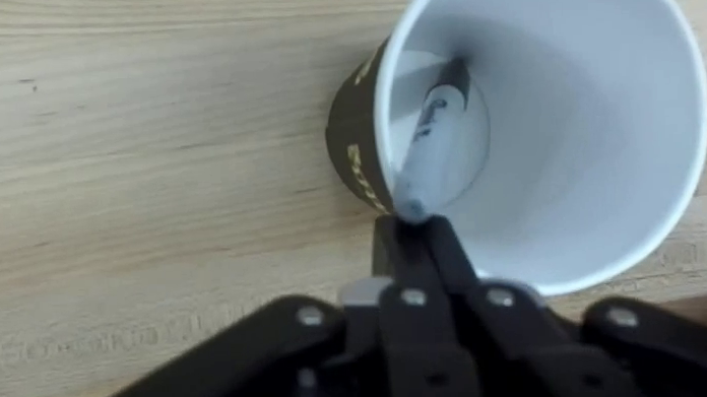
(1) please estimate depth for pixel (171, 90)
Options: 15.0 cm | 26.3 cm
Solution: 26.3 cm
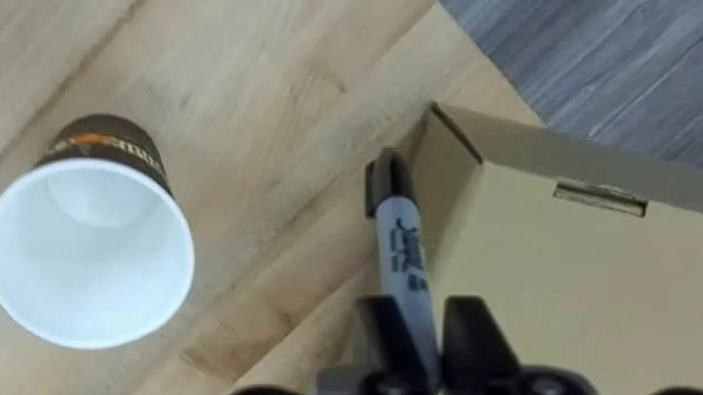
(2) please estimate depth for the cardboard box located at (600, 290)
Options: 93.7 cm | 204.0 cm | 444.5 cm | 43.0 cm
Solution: 43.0 cm
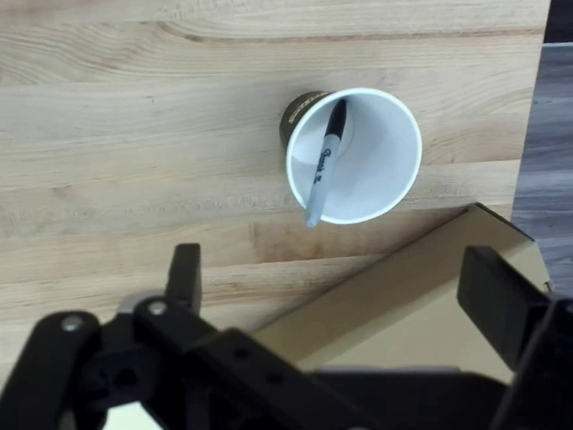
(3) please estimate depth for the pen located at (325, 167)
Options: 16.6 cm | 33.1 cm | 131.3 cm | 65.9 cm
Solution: 33.1 cm
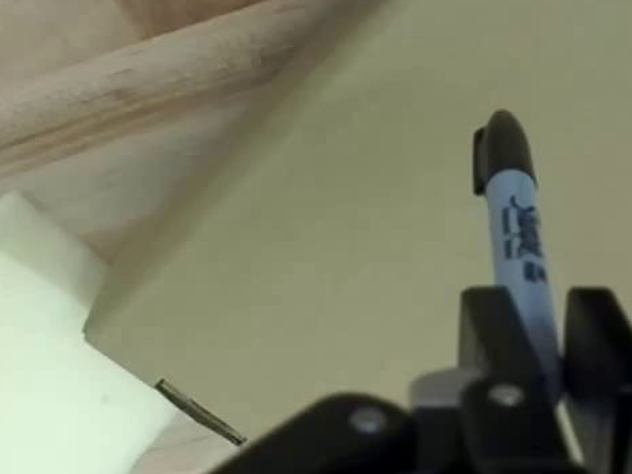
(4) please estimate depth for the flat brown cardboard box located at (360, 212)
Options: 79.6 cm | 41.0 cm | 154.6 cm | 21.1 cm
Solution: 41.0 cm
